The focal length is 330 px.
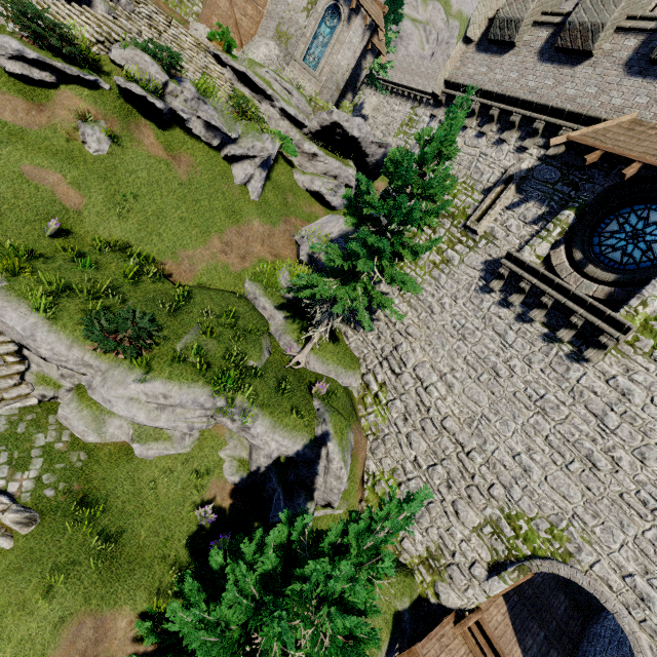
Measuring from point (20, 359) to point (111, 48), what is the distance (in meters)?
12.8

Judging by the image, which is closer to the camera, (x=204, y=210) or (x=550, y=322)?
(x=550, y=322)

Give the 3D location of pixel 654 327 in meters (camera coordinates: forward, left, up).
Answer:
(8.71, -8.64, 0.01)

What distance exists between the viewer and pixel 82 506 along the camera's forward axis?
852 cm

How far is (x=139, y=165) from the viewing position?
14039mm

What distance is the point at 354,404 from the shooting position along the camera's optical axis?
13.8m

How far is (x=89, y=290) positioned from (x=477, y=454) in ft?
46.8

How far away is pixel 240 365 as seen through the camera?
454 inches

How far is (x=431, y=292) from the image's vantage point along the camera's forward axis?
13.7 metres

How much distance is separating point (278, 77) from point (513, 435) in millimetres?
24021

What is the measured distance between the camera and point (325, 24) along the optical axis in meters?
22.1

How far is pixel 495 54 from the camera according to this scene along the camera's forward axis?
1279 centimetres

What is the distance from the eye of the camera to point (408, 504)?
5.12 meters

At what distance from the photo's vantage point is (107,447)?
9930 millimetres

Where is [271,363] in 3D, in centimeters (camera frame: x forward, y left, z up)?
(1287, 223, -139)

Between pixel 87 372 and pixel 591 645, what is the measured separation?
19.9 metres

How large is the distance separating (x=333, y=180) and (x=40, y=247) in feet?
56.1

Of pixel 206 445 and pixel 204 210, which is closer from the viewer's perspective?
pixel 206 445

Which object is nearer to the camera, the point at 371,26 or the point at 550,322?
the point at 550,322

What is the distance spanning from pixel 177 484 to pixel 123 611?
9.62ft

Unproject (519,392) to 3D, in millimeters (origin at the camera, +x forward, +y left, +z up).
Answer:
(10758, -6270, -2101)

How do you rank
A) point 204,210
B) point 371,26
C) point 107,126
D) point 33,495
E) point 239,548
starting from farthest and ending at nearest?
point 371,26, point 204,210, point 107,126, point 33,495, point 239,548

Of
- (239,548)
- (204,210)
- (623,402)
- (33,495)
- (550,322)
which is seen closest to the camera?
(239,548)
